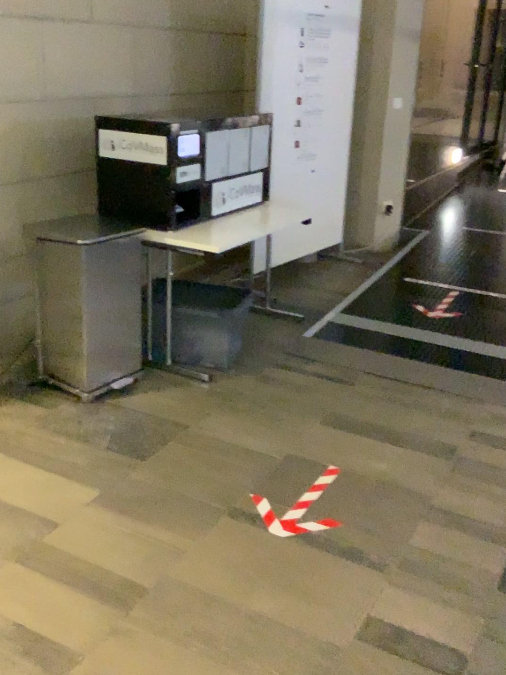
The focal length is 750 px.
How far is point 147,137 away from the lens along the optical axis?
3.61m

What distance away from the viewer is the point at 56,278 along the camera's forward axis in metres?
3.39

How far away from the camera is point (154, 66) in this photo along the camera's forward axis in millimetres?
4637

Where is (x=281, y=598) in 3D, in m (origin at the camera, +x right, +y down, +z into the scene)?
(0.08, 0.78, 2.30)

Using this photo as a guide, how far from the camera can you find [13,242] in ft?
12.6

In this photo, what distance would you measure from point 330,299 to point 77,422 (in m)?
2.00

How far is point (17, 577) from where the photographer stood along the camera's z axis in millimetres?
2332

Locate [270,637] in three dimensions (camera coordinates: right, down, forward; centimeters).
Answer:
(5, 83, 216)

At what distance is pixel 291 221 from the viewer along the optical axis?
193 inches

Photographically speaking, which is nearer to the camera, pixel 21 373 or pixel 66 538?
pixel 66 538

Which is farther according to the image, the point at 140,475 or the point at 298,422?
the point at 298,422

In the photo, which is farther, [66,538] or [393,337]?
[393,337]

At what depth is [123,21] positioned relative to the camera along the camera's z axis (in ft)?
14.0

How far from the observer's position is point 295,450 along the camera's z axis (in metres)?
3.12

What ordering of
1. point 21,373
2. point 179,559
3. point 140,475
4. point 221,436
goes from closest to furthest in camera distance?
point 179,559, point 140,475, point 221,436, point 21,373

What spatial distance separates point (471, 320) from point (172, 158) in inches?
84.3

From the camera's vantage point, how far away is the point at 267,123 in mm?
4435

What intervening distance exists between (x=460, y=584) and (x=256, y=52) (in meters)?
3.55

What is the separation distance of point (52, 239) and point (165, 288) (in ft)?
2.50

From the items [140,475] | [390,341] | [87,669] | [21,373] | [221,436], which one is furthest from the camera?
[390,341]

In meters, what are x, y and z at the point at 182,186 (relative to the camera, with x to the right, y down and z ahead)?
(-0.35, -0.76, 3.77)

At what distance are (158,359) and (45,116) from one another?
139 cm

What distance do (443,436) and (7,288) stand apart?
7.41ft
